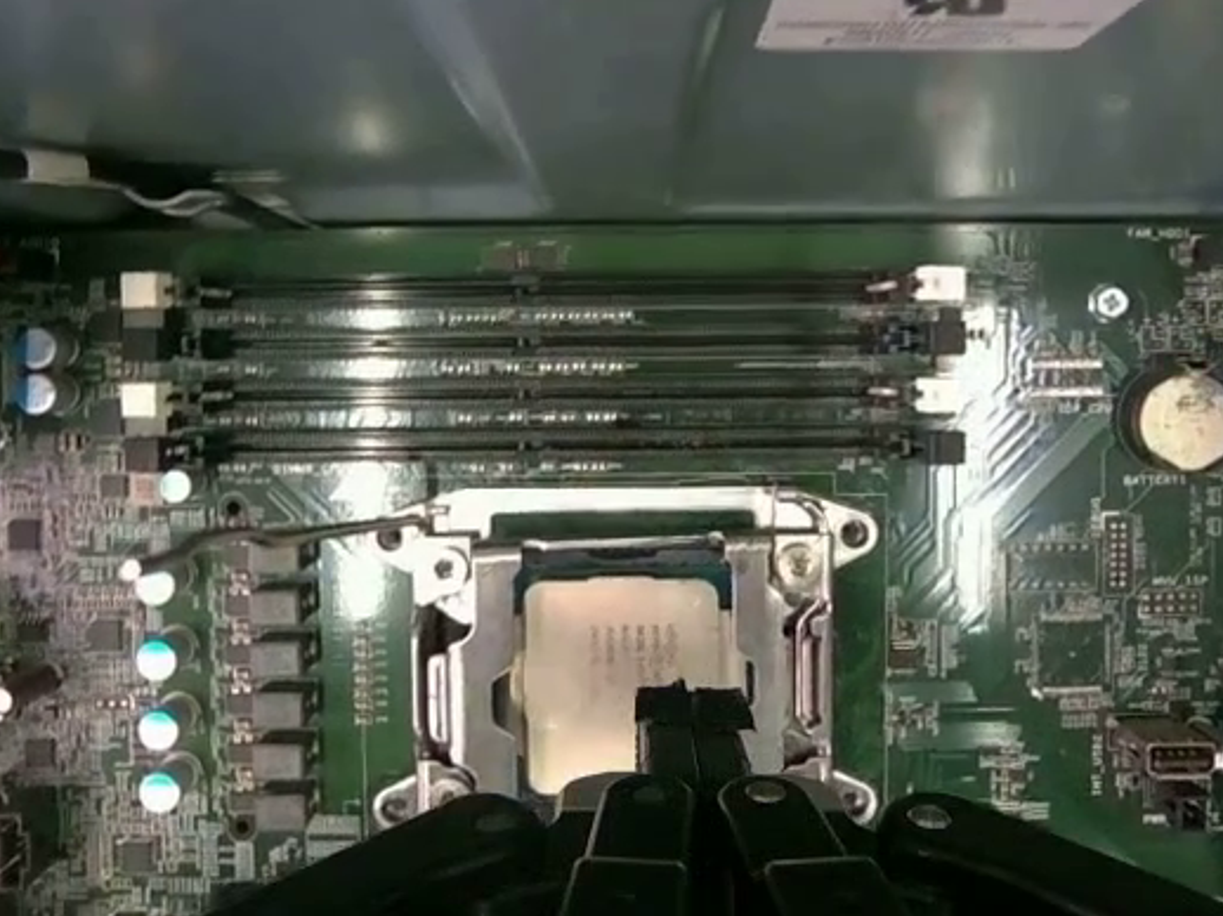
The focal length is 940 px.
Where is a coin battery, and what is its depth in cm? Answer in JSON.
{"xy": [1179, 414], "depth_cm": 18.7}
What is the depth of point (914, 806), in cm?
10.9
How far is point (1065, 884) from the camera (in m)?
0.096
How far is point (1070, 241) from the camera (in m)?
0.192
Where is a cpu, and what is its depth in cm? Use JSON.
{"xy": [610, 645], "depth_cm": 18.5}
